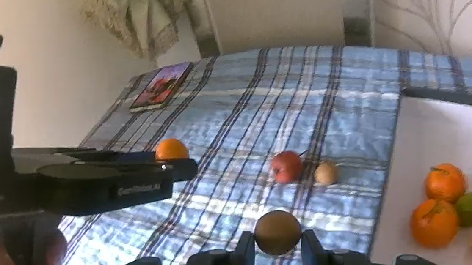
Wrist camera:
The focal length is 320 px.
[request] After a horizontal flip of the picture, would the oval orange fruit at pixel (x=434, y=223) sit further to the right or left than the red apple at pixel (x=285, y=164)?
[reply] left
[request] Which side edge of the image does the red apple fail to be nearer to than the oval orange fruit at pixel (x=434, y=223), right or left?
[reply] right
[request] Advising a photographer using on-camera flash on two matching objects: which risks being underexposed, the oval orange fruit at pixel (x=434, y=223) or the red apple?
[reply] the red apple
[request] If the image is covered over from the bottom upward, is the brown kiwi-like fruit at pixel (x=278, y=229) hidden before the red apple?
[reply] yes
